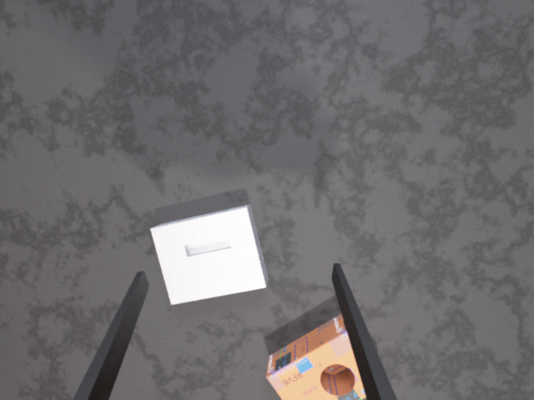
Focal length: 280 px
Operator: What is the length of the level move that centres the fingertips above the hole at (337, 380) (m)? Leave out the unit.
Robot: 0.096
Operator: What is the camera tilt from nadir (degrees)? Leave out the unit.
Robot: 9
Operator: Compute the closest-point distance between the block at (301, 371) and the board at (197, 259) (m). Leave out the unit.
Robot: 0.048
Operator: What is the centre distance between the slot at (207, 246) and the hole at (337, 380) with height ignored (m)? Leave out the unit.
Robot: 0.117
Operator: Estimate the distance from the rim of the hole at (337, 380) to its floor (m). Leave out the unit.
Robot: 0.019
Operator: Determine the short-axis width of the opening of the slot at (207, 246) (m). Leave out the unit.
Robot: 0.008
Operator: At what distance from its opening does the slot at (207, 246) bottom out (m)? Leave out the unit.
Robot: 0.006
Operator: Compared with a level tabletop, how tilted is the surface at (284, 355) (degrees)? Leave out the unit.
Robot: 90
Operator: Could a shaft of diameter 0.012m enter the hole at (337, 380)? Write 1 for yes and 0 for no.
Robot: 1
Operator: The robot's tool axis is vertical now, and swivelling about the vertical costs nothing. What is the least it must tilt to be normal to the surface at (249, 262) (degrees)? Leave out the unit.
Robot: 0
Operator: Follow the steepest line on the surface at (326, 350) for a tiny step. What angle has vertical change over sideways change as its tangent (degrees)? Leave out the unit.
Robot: 0
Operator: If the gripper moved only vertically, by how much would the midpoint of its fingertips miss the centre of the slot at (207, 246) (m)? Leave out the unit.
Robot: 0.029
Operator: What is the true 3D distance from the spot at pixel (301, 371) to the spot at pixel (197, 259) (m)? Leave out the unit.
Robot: 0.097
